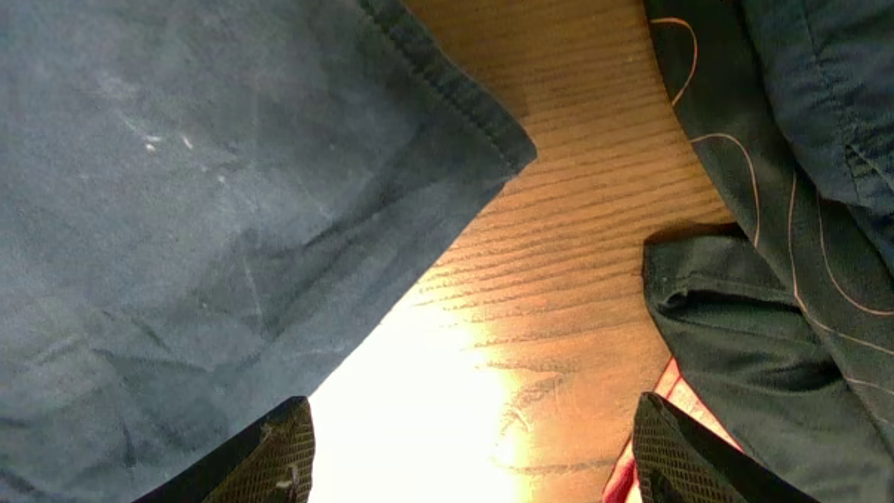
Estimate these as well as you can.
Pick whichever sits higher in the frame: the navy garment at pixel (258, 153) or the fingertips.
the navy garment at pixel (258, 153)
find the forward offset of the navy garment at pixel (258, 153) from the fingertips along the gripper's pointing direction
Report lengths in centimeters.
10.4 centimeters
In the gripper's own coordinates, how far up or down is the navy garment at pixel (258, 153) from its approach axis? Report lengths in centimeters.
3.3 centimeters up
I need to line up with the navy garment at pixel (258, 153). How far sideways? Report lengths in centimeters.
7.8 centimeters left
